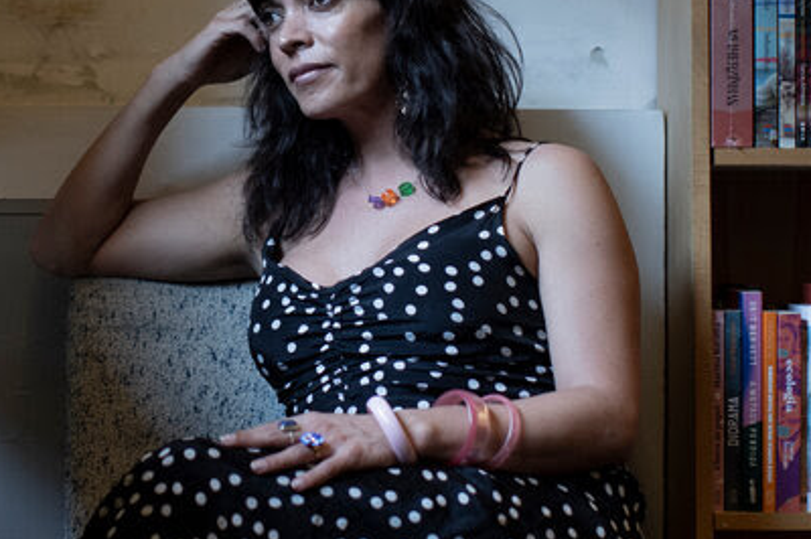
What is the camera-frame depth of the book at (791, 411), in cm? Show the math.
Opposite edges: (791, 311), (789, 512)
Actual span across the line of sight ≈ 25.4 cm
Span in the image = √((791 - 789)² + (512 - 311)²) = 201 px
Focal length ≈ 1460 px
Distance from the camera = focal length · actual span / span in the image = 1460 · 25.4 / 201 = 184.5 cm
